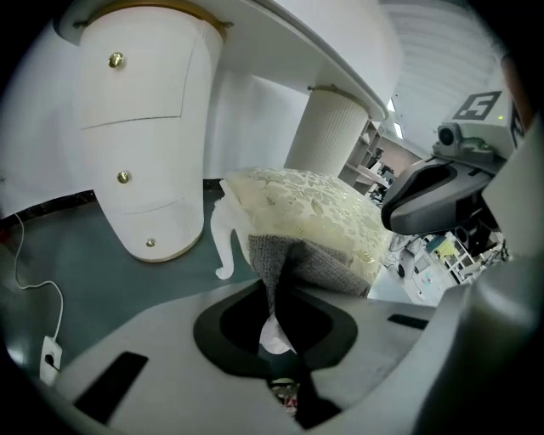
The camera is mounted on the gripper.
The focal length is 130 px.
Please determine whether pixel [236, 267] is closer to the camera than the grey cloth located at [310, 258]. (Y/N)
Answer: N
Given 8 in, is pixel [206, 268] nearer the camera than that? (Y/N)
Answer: N
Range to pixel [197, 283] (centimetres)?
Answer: around 40.5 cm
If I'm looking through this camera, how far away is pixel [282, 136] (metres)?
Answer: around 0.832 m
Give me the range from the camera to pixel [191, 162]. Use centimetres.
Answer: around 32.0 cm
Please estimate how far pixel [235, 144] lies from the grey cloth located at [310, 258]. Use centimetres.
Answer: around 82.8 cm
